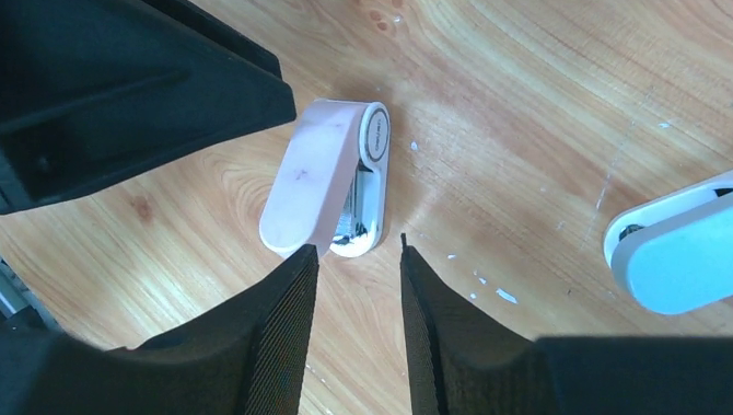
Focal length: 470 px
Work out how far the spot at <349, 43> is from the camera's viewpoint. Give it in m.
0.197 m

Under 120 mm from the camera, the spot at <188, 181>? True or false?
false

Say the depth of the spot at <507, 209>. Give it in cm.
18.1 cm

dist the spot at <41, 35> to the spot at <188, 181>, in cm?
13.3 cm

